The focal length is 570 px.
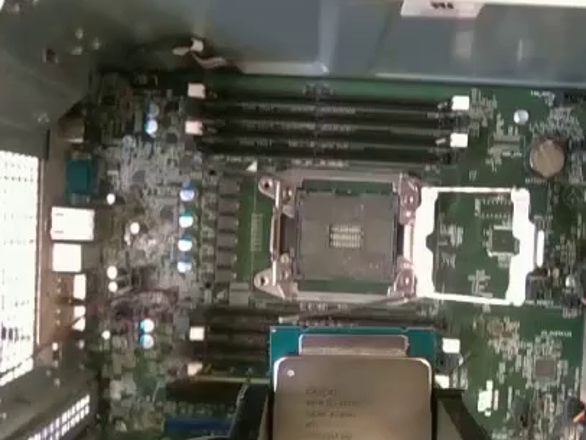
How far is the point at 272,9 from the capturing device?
0.23 meters

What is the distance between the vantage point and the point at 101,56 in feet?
1.01

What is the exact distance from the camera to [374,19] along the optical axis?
237 mm

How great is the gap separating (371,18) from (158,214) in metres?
0.17

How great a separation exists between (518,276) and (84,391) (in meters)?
0.25

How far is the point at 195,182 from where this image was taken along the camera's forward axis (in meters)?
0.34

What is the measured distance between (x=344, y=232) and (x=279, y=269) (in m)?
0.04

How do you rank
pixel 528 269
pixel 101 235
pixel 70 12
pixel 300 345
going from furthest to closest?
1. pixel 101 235
2. pixel 528 269
3. pixel 70 12
4. pixel 300 345

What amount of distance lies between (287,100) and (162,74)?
75mm

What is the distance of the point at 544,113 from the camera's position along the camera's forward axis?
33.0cm

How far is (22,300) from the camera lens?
0.947 feet

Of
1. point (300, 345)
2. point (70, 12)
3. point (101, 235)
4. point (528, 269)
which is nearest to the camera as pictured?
point (300, 345)

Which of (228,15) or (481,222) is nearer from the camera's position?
(228,15)

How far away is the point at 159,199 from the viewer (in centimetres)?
33.7

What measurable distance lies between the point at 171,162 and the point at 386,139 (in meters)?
0.13

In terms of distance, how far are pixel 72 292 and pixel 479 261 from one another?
23.5 centimetres

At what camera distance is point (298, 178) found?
0.33 metres

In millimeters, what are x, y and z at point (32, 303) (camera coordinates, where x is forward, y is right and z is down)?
(298, -136, 44)

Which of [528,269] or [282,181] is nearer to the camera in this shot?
[528,269]

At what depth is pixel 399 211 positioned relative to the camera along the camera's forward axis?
328mm

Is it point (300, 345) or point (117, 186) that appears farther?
point (117, 186)

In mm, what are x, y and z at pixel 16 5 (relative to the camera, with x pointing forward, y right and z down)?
(203, -97, -76)

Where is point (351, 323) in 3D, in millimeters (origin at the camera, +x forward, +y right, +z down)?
(331, 34, 61)
